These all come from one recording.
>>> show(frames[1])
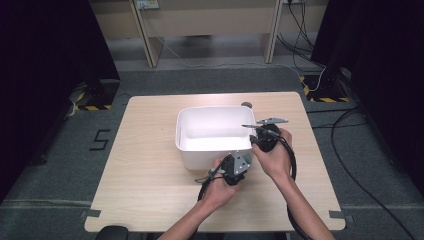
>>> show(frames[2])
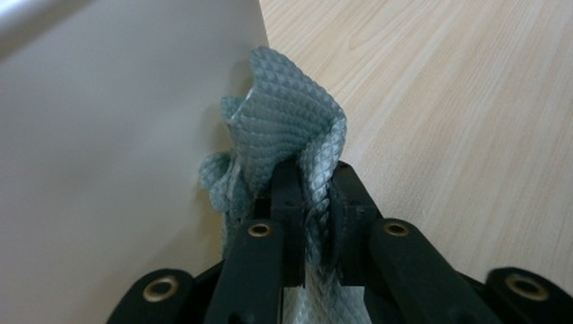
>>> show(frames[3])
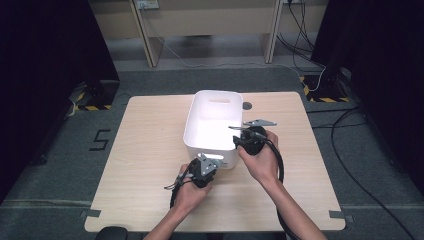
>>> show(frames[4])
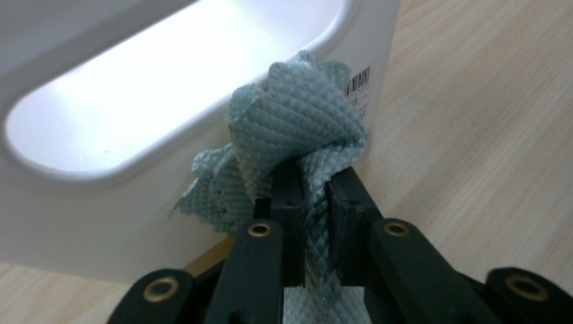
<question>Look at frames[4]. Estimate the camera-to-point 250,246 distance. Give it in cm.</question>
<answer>6.5 centimetres</answer>
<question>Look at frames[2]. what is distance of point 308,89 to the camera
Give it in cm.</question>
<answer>9.3 centimetres</answer>
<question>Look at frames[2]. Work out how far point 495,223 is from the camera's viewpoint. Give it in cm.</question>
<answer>15.2 centimetres</answer>
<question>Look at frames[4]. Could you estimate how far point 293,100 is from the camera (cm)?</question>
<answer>9.2 centimetres</answer>
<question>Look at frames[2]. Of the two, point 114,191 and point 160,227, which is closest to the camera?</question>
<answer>point 114,191</answer>
